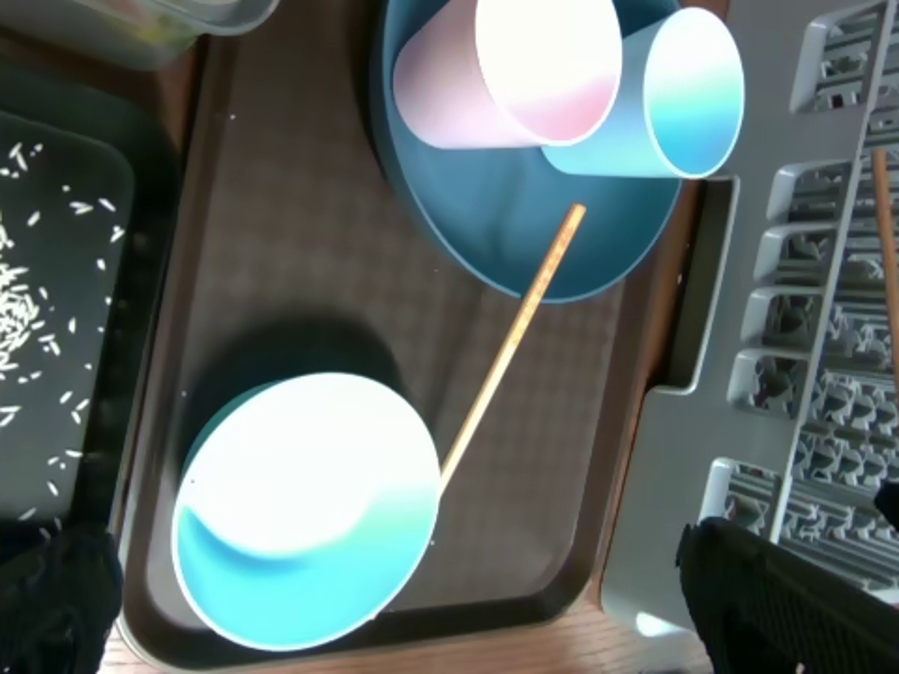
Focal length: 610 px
For the black bin at pixel 139,188 to line up with the gripper, a person would need to move it in this view to the right.
The vertical direction in the image that takes the gripper toward the black bin at pixel 139,188 is up.
